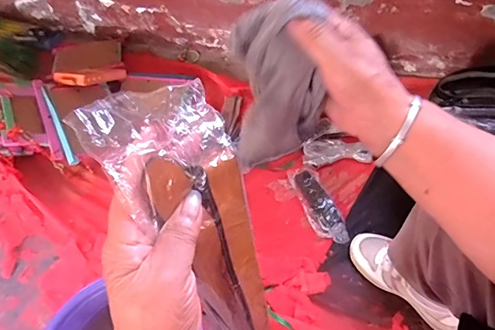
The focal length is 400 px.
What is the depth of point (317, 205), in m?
0.87
